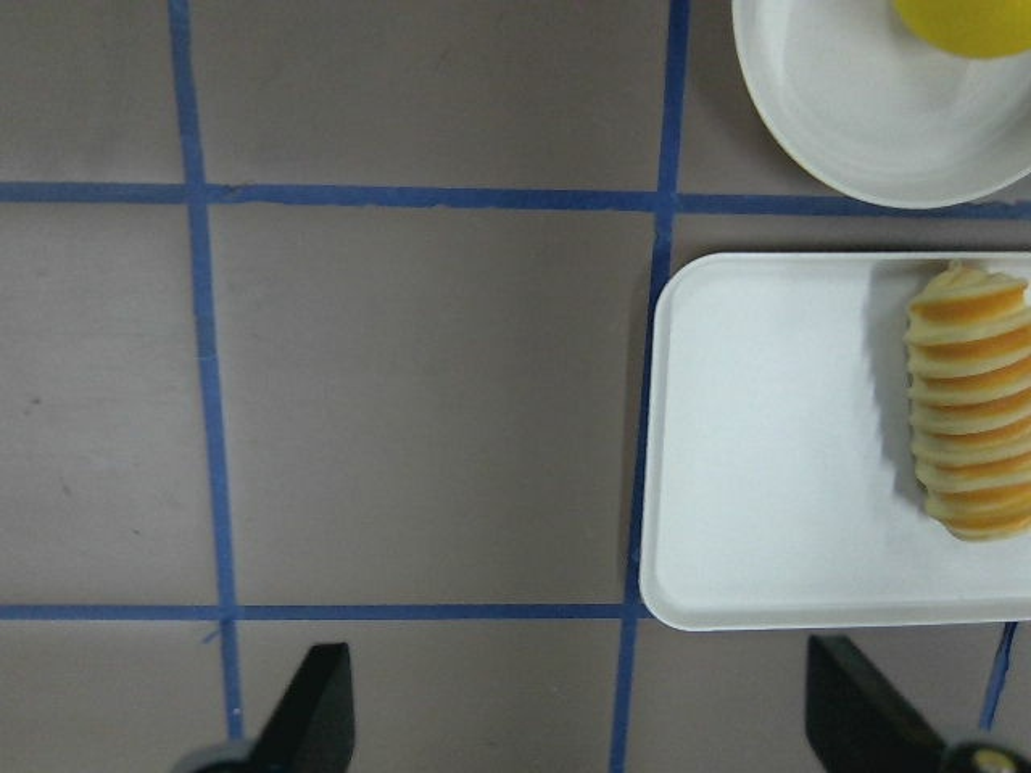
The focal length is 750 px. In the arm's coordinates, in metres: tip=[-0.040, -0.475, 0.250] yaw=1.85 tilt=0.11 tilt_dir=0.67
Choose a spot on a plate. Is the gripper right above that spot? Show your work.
Plate: pixel (899, 121)
Where the gripper would land: (520, 392)
Error right in the picture ≈ 0.194 m
Error up in the picture ≈ 0.138 m
Picture right, in the arm's axes = (cos(yaw), sin(yaw)) = (cos(1.85), sin(1.85)) = (-0.276, 0.961)
Picture up, in the arm's axes = (-sin(yaw), cos(yaw)) = (-0.961, -0.276)
Move = error right × picture right + error up × picture up = 0.194 × (-0.276, 0.961) + 0.138 × (-0.961, -0.276) = (-0.186, 0.148) m
Target = tip + move = (-0.040, -0.475) + (-0.186, 0.148) = (-0.226, -0.327) m
Distance to move = √((-0.186)² + 0.148²) = 0.238 m
Lined up (within 0.02 m)? 0.238 ≥ 0.02, so no
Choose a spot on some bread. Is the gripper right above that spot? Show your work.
Bread: pixel (968, 337)
Where the gripper would land: (520, 392)
Error right in the picture ≈ 0.221 m
Error up in the picture ≈ 0.031 m
Picture right, in the arm's axes = (cos(yaw), sin(yaw)) = (cos(1.85), sin(1.85)) = (-0.276, 0.961)
Picture up, in the arm's axes = (-sin(yaw), cos(yaw)) = (-0.961, -0.276)
Move = error right × picture right + error up × picture up = 0.221 × (-0.276, 0.961) + 0.031 × (-0.961, -0.276) = (-0.091, 0.204) m
Target = tip + move = (-0.040, -0.475) + (-0.091, 0.204) = (-0.131, -0.271) m
Distance to move = √((-0.091)² + 0.204²) = 0.223 m
Lined up (within 0.02 m)? 0.223 ≥ 0.02, so no
